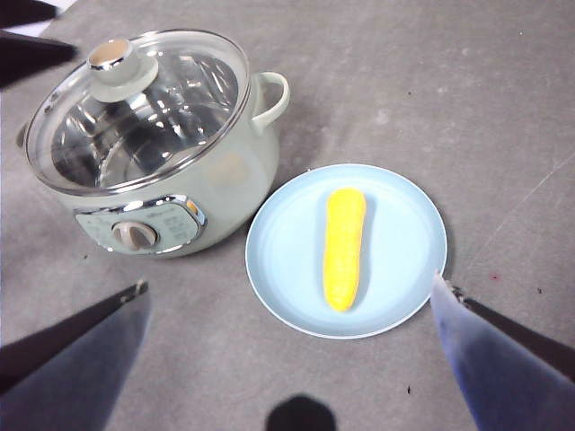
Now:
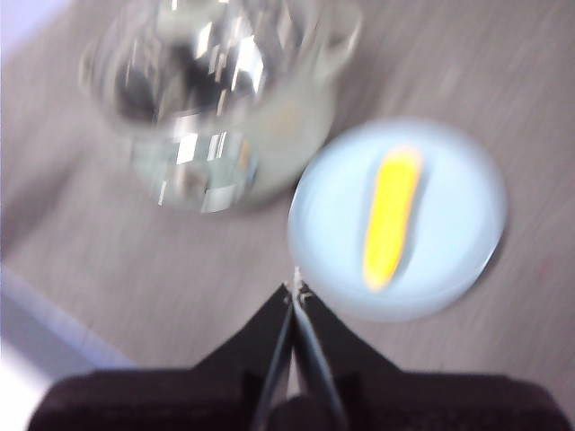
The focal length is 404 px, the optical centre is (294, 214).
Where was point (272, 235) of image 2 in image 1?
[231, 274]
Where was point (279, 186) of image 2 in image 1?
[233, 228]
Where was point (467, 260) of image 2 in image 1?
[422, 279]
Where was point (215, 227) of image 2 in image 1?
[171, 272]
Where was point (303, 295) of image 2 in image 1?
on the gripper
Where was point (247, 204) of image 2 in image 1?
[202, 246]
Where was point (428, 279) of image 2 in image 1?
[387, 302]
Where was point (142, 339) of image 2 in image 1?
hidden
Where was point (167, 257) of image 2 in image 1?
hidden
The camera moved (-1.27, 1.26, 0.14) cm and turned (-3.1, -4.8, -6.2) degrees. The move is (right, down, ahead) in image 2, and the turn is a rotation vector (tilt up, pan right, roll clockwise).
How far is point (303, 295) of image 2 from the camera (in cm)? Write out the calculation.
Same point in image 1: it moves with the camera, so can't triangulate
Depth by eye ≈ 11.8 cm
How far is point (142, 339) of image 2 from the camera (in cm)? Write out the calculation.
Same point in image 1: hidden, so can't triangulate
Depth by eye ≈ 40.7 cm
